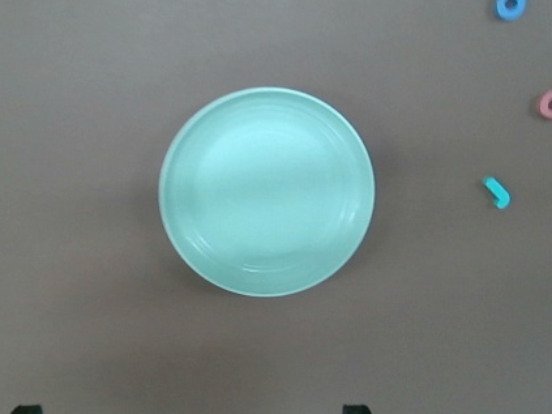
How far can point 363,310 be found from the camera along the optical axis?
1.750ft

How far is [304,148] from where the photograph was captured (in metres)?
0.483

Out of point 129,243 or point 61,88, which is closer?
point 61,88

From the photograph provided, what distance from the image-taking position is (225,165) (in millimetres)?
480

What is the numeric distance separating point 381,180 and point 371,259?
80 mm

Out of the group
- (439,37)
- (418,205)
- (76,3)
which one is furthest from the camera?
(418,205)

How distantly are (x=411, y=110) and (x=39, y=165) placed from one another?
356 mm

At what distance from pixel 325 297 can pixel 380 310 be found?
60 mm

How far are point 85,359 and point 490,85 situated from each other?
48.6 centimetres

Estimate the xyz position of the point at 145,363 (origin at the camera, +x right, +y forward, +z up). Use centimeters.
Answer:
(-14.0, 52.6, -16.8)

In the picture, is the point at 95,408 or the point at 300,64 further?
the point at 95,408

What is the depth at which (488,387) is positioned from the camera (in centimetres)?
56.8

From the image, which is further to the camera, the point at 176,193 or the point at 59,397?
the point at 59,397

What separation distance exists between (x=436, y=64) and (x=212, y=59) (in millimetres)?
205

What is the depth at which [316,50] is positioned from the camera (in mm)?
467

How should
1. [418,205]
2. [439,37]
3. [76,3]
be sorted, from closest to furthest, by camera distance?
1. [76,3]
2. [439,37]
3. [418,205]

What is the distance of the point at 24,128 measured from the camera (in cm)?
45.7

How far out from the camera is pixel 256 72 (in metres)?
0.467

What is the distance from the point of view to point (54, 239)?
1.592 ft

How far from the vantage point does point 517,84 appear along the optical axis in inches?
19.37

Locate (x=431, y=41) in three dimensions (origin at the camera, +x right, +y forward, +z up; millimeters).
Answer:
(139, 475, 149)

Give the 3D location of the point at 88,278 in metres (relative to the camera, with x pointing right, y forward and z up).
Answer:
(-0.192, 0.498, -0.073)

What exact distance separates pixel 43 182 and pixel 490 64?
0.432 meters
